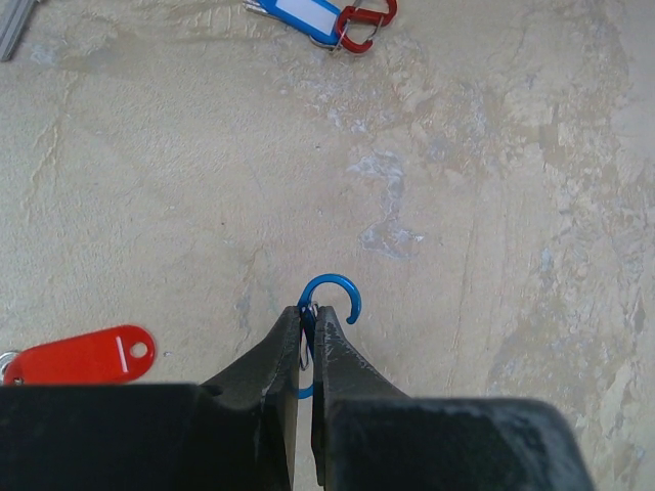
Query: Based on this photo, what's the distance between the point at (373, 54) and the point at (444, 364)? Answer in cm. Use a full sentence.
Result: The segment joining the point at (373, 54) and the point at (444, 364) has a length of 17.2 centimetres.
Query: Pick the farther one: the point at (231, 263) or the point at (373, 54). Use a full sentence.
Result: Of the point at (231, 263) and the point at (373, 54), the one farther from the camera is the point at (373, 54).
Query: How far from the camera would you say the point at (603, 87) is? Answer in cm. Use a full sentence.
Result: The range from the camera to the point at (603, 87) is 29.0 centimetres.
